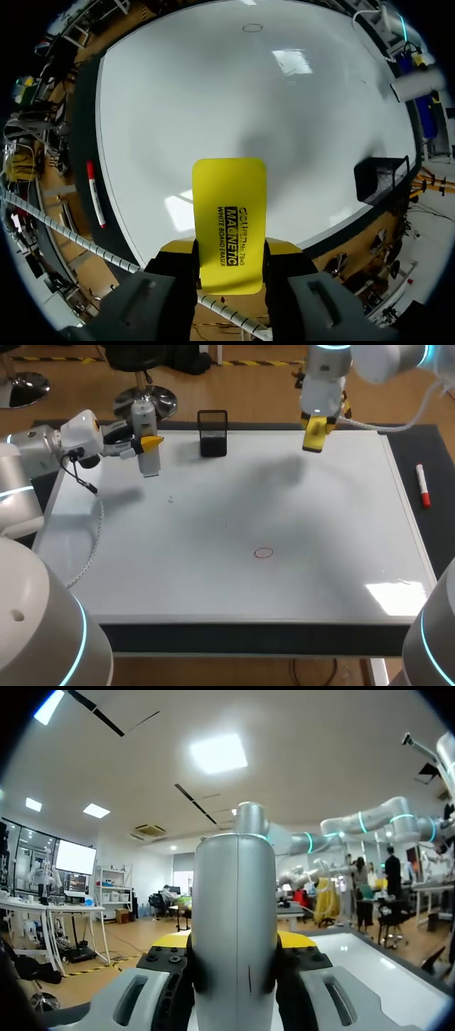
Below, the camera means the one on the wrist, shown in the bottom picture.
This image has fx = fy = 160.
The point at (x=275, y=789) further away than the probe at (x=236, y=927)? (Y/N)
Y
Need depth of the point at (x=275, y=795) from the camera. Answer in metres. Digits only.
2.68
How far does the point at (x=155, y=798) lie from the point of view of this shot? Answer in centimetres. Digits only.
260
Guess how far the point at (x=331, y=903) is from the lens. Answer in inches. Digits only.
115
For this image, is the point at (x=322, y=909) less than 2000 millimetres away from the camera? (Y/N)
N
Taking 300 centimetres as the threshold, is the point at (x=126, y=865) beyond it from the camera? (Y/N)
Y
